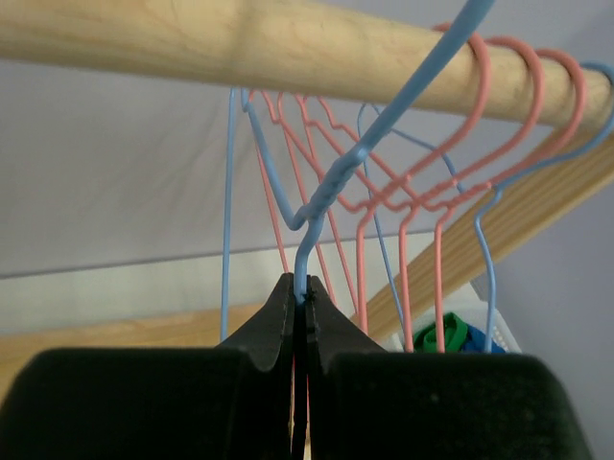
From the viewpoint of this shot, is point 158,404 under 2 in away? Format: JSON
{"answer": true}
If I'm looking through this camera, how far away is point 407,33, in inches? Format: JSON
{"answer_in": 4.9}
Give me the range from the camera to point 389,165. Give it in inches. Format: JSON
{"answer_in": 25.8}
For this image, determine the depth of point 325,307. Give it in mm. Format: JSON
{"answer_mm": 105}
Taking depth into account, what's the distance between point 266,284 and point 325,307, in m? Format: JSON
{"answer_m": 0.615}
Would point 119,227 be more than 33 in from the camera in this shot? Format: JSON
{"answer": false}
